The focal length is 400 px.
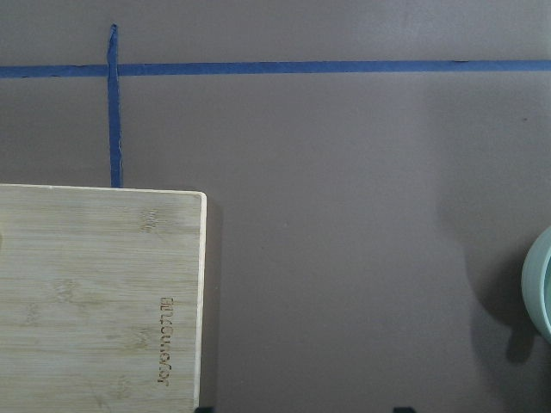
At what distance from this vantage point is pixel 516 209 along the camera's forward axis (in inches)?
14.28

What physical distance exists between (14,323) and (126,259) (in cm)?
10.0

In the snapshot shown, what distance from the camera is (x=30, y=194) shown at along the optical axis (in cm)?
31.7

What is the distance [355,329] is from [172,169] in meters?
0.211

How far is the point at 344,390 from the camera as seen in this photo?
34.9 cm

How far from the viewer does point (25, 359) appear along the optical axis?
314 mm

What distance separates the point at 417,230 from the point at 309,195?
101 millimetres

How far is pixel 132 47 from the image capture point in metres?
0.339

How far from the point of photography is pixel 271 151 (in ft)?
1.138

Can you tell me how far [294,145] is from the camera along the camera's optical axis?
0.349 m

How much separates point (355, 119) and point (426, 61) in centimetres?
8.3

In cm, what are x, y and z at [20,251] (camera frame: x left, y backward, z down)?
(20.2, -31.5, 3.4)

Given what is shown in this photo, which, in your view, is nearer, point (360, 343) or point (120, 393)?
point (120, 393)

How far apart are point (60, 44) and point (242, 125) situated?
16.6 centimetres

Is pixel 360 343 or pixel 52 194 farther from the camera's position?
pixel 360 343

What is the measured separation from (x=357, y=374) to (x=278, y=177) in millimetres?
186

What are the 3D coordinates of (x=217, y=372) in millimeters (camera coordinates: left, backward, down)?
(50, -341, 139)

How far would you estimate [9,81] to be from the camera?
0.331 m

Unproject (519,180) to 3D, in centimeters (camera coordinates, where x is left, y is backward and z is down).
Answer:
(-22.1, -36.3, -2.6)

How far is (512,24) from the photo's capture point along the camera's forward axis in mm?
364
